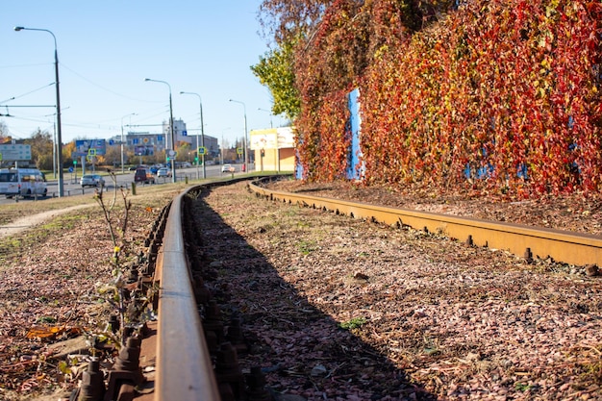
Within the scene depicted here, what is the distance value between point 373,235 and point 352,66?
12076 millimetres

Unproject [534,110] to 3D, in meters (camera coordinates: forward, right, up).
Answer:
(9.50, 3.11, 1.21)

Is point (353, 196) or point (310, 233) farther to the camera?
point (353, 196)

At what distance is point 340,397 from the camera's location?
323cm

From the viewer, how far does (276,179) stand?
39312 mm

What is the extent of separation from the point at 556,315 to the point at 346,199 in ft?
33.2

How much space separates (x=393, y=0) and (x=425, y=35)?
334 cm

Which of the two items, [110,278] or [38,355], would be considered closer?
[38,355]

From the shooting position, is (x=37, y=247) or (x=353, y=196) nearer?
(x=37, y=247)

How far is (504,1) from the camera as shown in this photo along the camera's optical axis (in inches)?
419

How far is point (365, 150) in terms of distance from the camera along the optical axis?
17656mm

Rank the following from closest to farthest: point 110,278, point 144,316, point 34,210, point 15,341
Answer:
point 144,316, point 15,341, point 110,278, point 34,210

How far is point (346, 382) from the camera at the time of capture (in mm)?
3453

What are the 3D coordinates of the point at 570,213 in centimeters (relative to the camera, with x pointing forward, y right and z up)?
(785, 298, -15)

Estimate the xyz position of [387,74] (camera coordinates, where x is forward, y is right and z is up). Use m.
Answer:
(15.81, 1.91, 2.80)

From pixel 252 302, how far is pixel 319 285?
738 millimetres

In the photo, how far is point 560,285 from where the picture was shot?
5246mm

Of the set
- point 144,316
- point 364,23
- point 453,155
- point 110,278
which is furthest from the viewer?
point 364,23

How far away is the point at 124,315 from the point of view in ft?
13.6

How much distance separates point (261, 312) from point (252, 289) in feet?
3.18

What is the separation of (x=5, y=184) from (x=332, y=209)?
39.2 metres

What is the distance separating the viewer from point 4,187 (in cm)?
4684

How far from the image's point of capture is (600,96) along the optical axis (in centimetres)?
835
